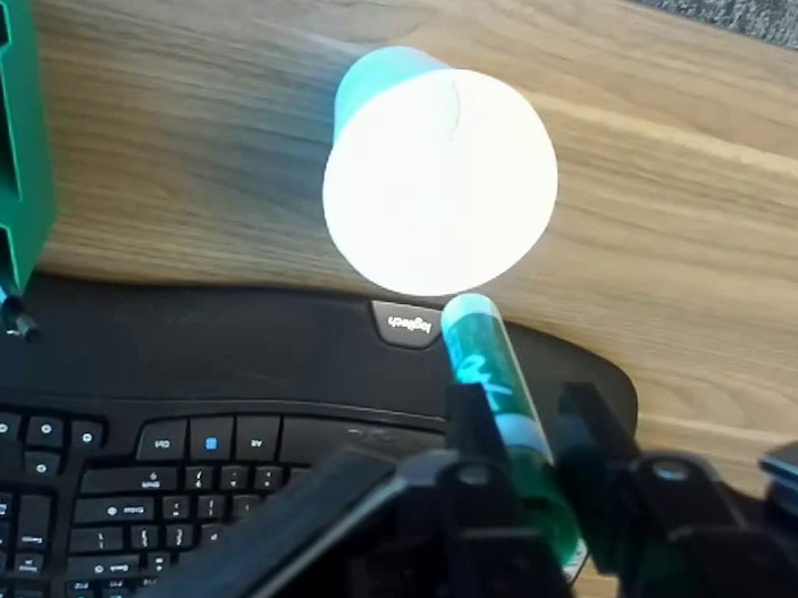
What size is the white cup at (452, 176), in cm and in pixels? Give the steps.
Physical span ≈ 8.8 cm
Edge pixels: (328, 159), (558, 192)
Span in the image = √((558 - 328)² + (192 - 159)²) = 232 px
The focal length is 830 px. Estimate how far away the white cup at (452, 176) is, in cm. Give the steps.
Depth = focal length × physical span / span in the image = 830 × 8.8 / 232 = 31.5 cm
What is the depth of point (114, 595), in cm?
46.5
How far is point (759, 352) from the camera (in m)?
0.506
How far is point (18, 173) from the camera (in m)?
0.324
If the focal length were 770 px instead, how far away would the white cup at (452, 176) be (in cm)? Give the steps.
Depth = focal length × physical span / span in the image = 770 × 8.8 / 232 = 29.2 cm
